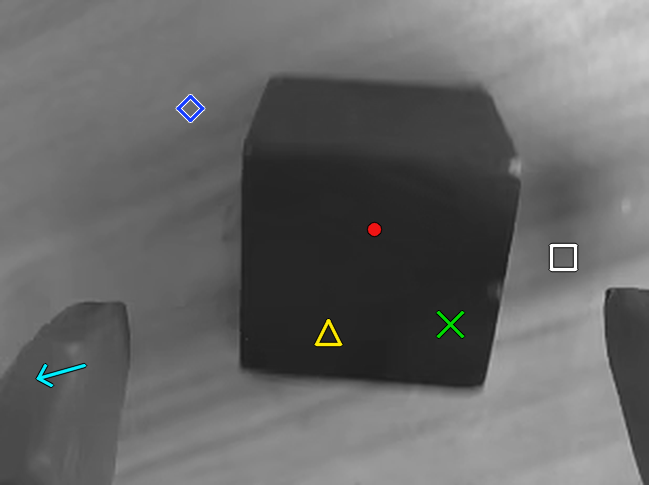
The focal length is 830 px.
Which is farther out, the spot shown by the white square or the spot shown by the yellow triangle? The spot shown by the white square.
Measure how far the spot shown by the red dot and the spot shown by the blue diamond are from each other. 0.054 m.
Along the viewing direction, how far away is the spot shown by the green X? 0.128 m.
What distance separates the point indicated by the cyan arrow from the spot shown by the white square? 0.104 m.
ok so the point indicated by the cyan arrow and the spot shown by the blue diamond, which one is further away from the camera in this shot The spot shown by the blue diamond.
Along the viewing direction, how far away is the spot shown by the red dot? 0.121 m.
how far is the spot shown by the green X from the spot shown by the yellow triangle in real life 0.019 m.
